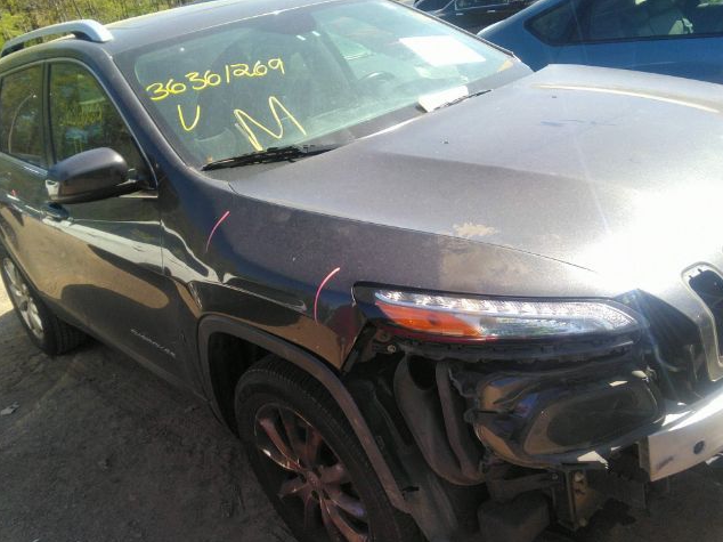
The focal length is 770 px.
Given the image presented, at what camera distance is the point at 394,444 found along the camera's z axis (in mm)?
2059

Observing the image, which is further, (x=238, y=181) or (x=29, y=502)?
(x=29, y=502)

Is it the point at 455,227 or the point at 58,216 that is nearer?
the point at 455,227

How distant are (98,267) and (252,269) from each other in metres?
1.30

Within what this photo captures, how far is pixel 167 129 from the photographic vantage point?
283 cm

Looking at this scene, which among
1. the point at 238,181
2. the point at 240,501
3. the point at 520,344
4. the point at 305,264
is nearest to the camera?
the point at 520,344

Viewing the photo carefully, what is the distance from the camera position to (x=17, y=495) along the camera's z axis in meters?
3.58

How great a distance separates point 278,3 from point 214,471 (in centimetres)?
216

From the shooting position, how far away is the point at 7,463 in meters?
3.88

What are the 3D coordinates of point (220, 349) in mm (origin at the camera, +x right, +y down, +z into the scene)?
(-491, 275, 2701)

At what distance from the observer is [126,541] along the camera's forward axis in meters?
3.11

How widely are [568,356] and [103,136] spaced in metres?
2.19

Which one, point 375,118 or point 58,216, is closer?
point 375,118

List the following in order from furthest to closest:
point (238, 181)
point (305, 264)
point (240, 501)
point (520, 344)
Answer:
point (240, 501)
point (238, 181)
point (305, 264)
point (520, 344)

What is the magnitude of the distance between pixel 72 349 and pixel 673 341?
4.05 m

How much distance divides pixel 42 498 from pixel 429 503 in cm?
223

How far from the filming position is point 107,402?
4268mm

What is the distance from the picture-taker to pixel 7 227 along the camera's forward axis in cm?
445

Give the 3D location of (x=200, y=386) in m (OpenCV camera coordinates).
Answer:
(-0.60, 0.43, 2.90)

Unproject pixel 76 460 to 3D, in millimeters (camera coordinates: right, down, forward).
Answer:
(-1387, 923, 3768)

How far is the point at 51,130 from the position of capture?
146 inches

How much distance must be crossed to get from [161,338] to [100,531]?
0.88 m

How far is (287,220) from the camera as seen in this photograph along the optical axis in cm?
231
